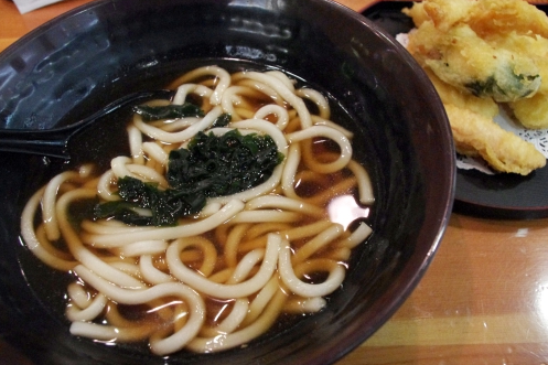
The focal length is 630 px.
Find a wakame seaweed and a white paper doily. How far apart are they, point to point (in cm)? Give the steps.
Wakame seaweed: at (196, 179), depth ~ 30.6 cm
White paper doily: at (530, 136), depth ~ 34.2 cm
Gap in the image plane ~ 17.6 cm
Depth gap = 34.2 - 30.6 = 3.6 cm
Straight-line distance = sqrt(gap in the image plane**2 + depth gap**2) = sqrt(17.6**2 + 3.6**2) = 18.0 cm
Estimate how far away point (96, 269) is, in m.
0.283
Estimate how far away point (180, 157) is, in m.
0.313
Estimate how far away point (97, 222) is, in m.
0.299
